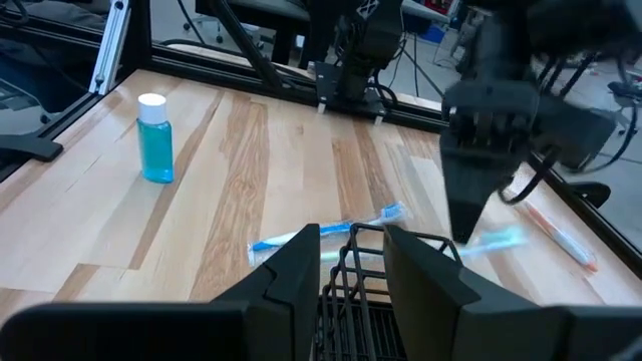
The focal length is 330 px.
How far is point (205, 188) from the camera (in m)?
0.348
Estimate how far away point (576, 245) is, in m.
0.428
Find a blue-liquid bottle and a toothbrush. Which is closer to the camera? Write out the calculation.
Blue-liquid bottle: pixel (154, 126), depth ≈ 29.9 cm
Toothbrush: pixel (393, 212), depth ≈ 37.6 cm
Compare the depths: 29.9 < 37.6
Answer: blue-liquid bottle
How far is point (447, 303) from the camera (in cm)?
6.0
